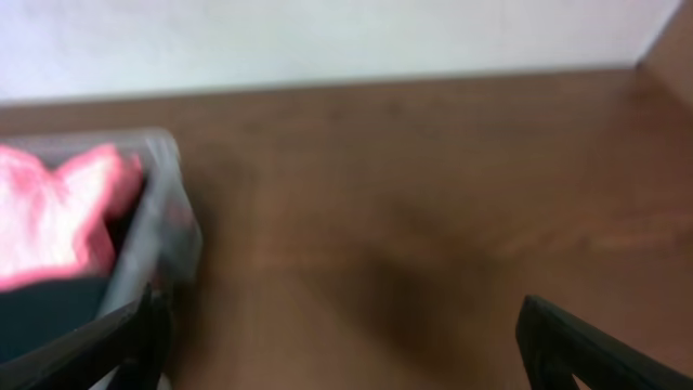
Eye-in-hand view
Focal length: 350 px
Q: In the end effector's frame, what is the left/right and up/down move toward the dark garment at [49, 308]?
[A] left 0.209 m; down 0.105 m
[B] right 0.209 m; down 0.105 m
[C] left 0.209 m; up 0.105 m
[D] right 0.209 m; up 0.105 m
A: A
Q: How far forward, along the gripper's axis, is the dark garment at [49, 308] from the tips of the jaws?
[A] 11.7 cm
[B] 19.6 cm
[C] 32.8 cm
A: A
